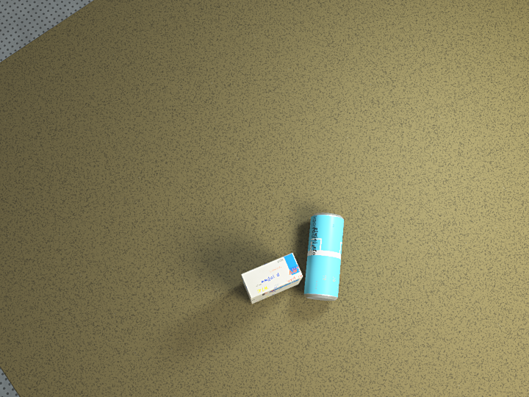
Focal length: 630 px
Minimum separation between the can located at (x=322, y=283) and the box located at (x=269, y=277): 1 centimeter
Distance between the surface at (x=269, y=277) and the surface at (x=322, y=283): 10 centimeters
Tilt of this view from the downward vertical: 13 deg
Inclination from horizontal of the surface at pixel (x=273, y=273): 0 deg
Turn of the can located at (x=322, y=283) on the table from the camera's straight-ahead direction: 4 deg
